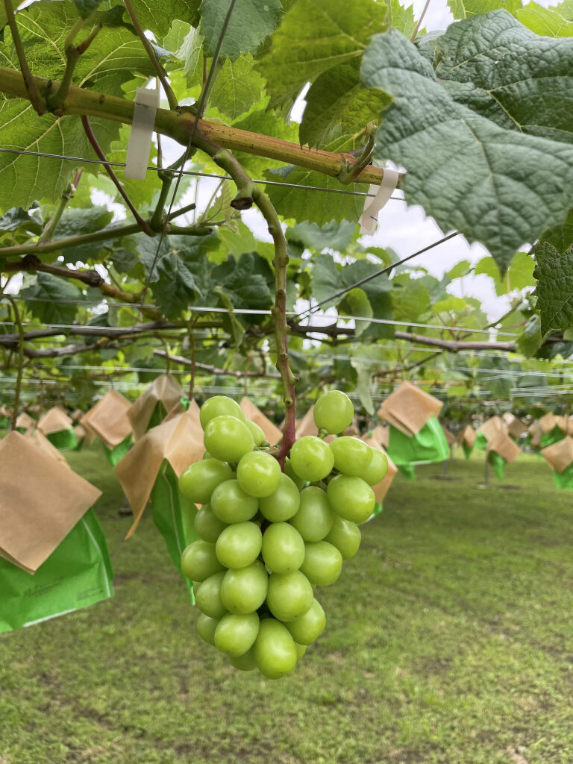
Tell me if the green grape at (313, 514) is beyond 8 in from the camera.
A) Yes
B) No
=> A
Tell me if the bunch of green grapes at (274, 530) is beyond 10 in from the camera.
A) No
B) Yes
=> B
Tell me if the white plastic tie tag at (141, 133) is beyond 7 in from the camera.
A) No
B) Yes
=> B
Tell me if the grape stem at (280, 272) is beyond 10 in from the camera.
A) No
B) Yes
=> B
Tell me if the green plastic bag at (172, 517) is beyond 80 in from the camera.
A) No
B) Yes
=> A
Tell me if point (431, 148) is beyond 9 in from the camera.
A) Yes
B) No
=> A
